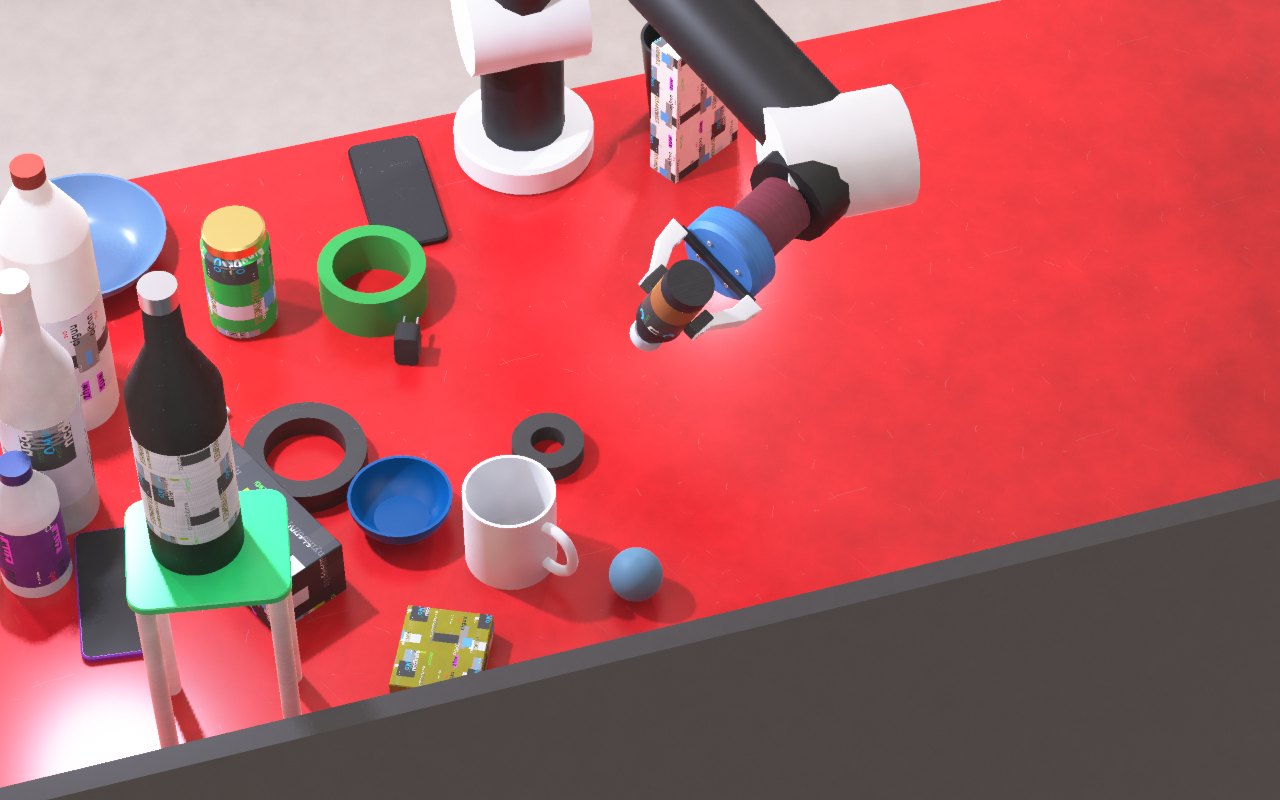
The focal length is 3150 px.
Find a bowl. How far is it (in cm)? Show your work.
Pixel: (400, 499)
Edge pixels: (347, 500), (451, 500)
Size in pixels = 451 - 347 = 104 px
Physical size ≈ 9.5 cm
Depth = focal length × physical size / size in pixels = 3150 × 9.5 / 104 = 287.7 cm
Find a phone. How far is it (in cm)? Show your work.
Pixel: (398, 188)
Edge pixels: (363, 205), (432, 183)
Size in pixels = √((432 - 363)² + (205 - 183)²) = 72 px
Physical size ≈ 7.3 cm
Depth = focal length × physical size / size in pixels = 3150 × 7.3 / 72 = 319.4 cm
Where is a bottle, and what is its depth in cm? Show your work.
Pixel: (181, 440)
Edge pixels: (130, 430), (227, 415)
Size in pixels = √((227 - 130)² + (430 - 415)²) = 98 px
Physical size ≈ 7.5 cm
Depth = focal length × physical size / size in pixels = 3150 × 7.5 / 98 = 241.1 cm
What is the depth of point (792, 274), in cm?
309.3
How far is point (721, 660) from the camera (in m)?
2.39
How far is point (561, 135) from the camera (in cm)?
316.7
